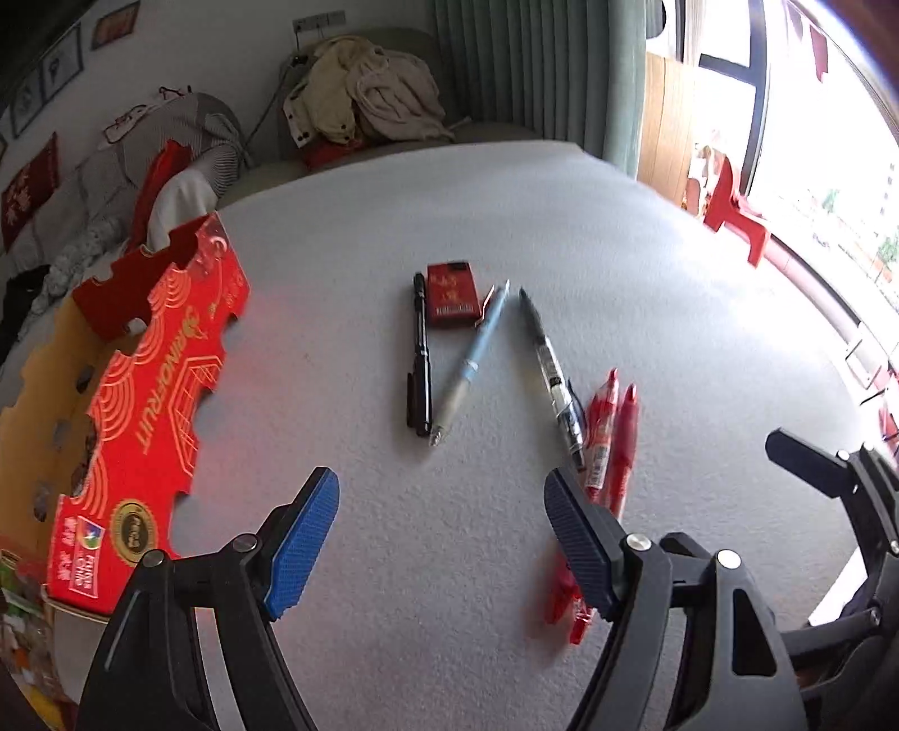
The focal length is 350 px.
Tell me which way the red printed fruit carton at x=163, y=394 should move sideways to be centred in the frame.
Answer:
right
which direction does the black pen at x=420, y=360 need to be dragged to reach the red printed fruit carton at x=163, y=394, right or left?
Answer:
left
Which side of the image would the red printed fruit carton at x=163, y=394 move toward on its way to the light blue pen at x=472, y=360, the left or the right?
Answer:
right
Is the small red box at x=453, y=296 too wide to fit in the gripper, which opens to 3.2in? Reply YES or NO.
Answer:
NO
quick one: does the small red box at x=453, y=296 move right or left to get to the red printed fruit carton at x=163, y=394?
Answer:
left
to bring the red printed fruit carton at x=163, y=394 to the small red box at x=453, y=296, closer to camera or farther from camera?
Answer:
farther
